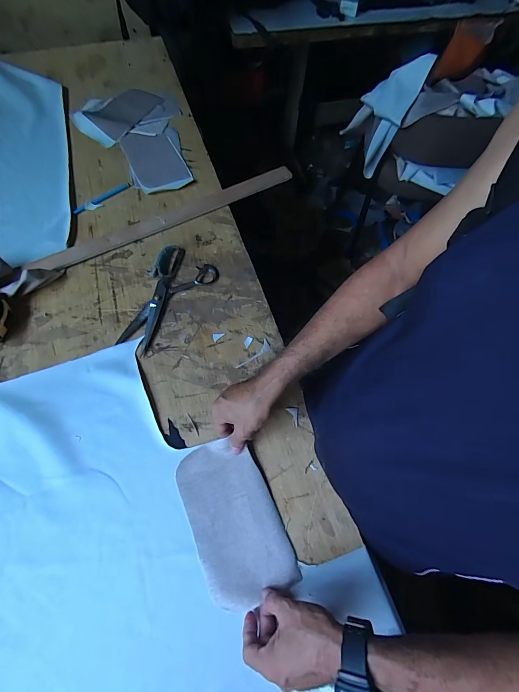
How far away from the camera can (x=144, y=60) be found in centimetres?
95.1

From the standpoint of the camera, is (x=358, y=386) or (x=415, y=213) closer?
(x=358, y=386)

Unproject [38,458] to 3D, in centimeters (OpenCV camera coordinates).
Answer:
(-34.2, 17.4, 50.1)

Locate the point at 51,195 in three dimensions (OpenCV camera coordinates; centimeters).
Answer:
(-46.1, -33.5, 70.8)

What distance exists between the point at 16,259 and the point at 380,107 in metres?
1.27

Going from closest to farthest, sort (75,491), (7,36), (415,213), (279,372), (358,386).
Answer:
(358,386)
(279,372)
(75,491)
(7,36)
(415,213)

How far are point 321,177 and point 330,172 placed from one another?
82 millimetres

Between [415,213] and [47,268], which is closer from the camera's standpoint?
[47,268]

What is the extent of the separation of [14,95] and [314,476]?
3.838 ft

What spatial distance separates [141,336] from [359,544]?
1.590ft

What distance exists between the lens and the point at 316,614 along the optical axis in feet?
1.21

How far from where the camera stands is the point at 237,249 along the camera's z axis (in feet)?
2.27

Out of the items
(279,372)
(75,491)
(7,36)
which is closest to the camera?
(279,372)

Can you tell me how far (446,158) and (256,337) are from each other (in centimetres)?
111.4

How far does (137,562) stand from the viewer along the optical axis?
0.46 metres

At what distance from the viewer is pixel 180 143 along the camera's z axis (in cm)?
81.5

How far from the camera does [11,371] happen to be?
1.811 ft

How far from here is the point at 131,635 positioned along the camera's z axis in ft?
1.39

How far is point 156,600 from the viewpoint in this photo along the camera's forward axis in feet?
1.44

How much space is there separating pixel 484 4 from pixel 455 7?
125 millimetres

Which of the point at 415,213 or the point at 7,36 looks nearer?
the point at 7,36

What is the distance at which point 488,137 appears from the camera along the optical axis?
1087mm

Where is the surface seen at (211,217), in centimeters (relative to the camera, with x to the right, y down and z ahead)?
(-10.7, -28.7, 71.7)
